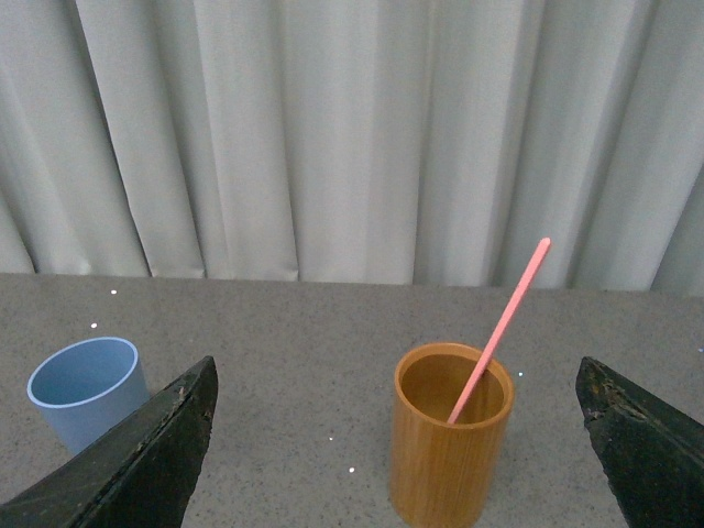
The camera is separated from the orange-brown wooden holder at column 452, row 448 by 28 cm.
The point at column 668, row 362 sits 50 cm from the camera.
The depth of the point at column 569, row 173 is 57 cm.
